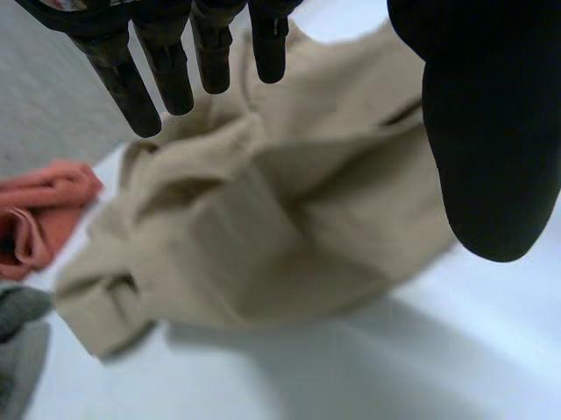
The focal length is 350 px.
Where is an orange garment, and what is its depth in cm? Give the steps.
Position in the image: (44, 201)
Edge pixels: (51, 164), (51, 261)
Apparent size = 261 - 164 = 97 px
Real size ≈ 12.5 cm
Distance from the camera = focal length * real size / apparent size = 350 * 12.5 / 97 = 45.1 cm
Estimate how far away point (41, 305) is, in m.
0.327
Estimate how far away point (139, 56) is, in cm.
67.6
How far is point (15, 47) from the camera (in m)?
0.566
